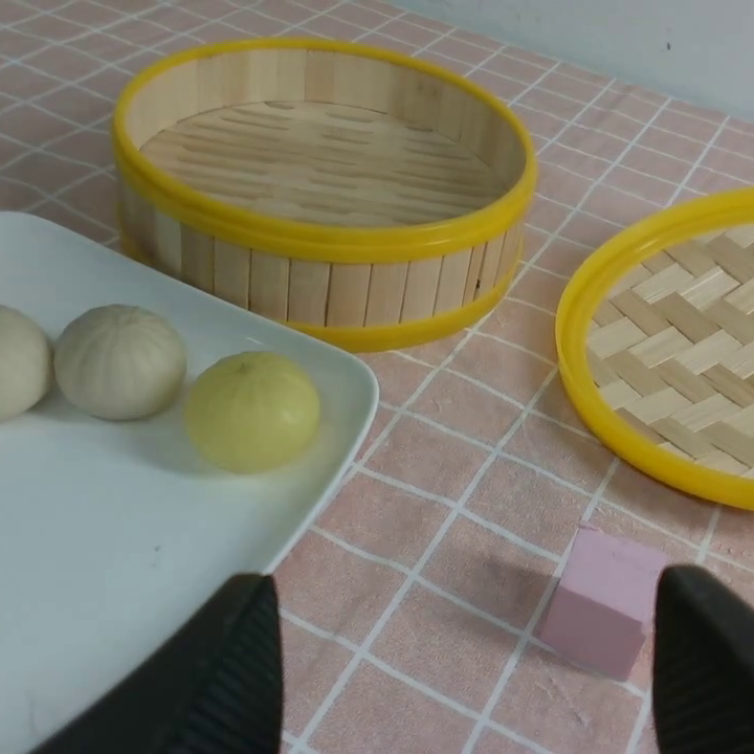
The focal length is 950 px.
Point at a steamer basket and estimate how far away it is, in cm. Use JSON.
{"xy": [330, 165], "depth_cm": 55.7}
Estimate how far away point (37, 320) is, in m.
0.44
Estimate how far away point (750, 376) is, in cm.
47.0
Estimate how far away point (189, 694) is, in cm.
8.6
